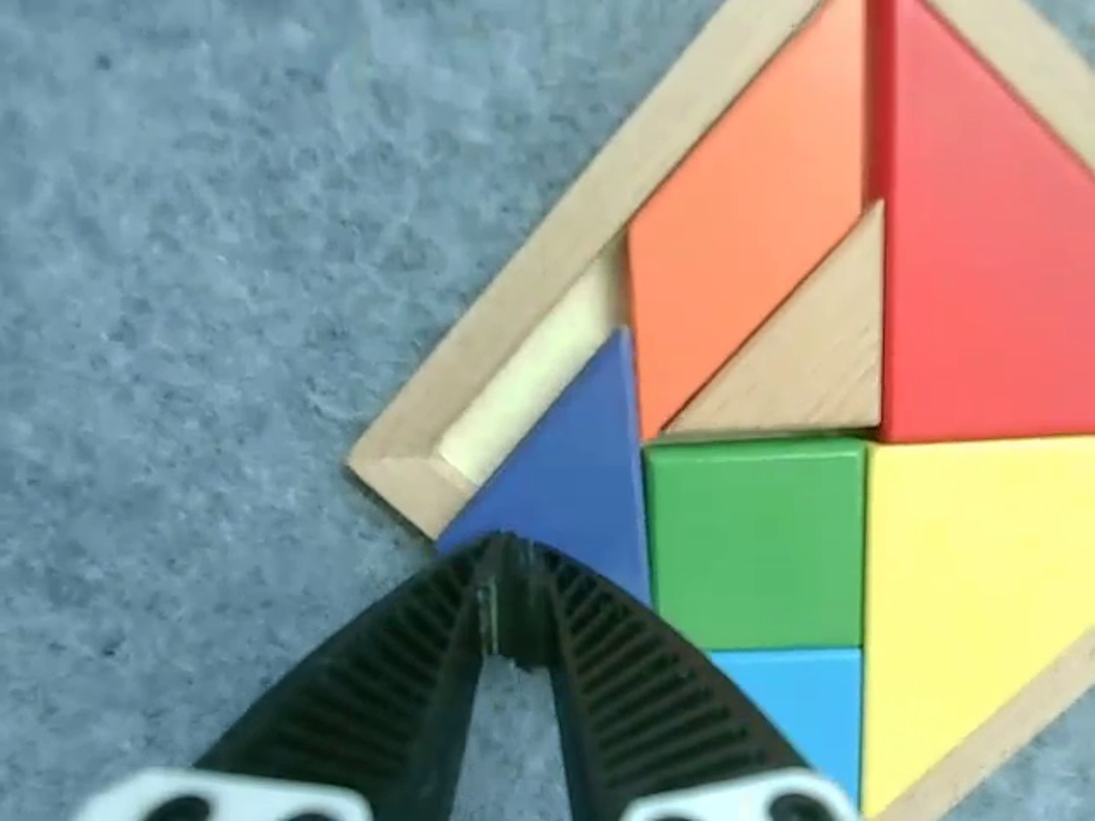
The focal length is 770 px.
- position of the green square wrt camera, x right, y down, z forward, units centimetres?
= [3.1, 1.8, 12.6]
